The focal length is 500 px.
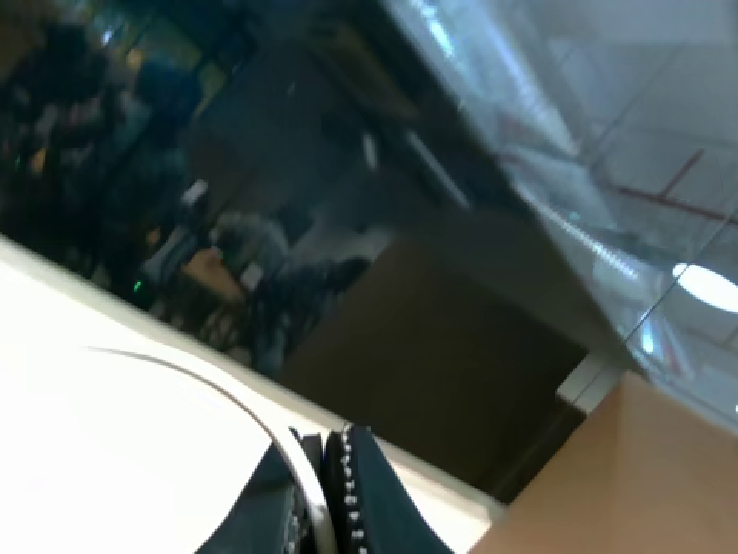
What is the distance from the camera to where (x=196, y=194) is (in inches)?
28.69

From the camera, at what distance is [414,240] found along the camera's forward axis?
0.939 metres

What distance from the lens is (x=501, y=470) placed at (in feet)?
3.531

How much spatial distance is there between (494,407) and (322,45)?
748mm

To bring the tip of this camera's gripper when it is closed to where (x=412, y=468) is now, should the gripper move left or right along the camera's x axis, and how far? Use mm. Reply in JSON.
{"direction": "right", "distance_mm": 85}

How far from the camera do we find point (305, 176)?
80.6 centimetres

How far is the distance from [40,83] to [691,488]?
3.827 feet

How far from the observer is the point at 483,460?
105.4 centimetres

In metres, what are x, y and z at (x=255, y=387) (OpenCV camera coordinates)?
(-0.150, 0.145, 0.648)

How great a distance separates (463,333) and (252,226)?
47.2 centimetres

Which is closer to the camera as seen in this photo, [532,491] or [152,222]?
[152,222]

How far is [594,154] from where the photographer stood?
3.559ft

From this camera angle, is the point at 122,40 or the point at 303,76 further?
the point at 303,76

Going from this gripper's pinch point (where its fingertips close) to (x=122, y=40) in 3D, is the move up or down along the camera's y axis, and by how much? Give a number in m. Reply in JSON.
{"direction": "up", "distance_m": 0.341}

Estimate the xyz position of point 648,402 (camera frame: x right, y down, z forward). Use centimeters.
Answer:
(53.1, 24.0, 100.0)

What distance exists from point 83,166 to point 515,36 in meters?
0.737

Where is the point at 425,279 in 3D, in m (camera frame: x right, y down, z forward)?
(0.104, 0.004, 0.962)

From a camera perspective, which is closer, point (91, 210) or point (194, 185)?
point (91, 210)

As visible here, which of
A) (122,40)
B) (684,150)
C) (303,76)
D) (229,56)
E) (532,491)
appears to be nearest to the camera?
(122,40)

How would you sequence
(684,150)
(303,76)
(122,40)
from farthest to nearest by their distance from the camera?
(684,150), (303,76), (122,40)

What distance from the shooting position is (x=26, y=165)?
1.973ft

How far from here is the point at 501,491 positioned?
1111 millimetres

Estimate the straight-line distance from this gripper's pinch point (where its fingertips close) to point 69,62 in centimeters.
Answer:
69.2

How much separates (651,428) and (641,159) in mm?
578

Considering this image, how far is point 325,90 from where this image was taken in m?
0.776

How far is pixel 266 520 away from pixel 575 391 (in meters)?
1.193

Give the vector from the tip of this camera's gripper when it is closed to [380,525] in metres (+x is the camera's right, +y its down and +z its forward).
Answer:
(0.011, -0.004, -0.035)
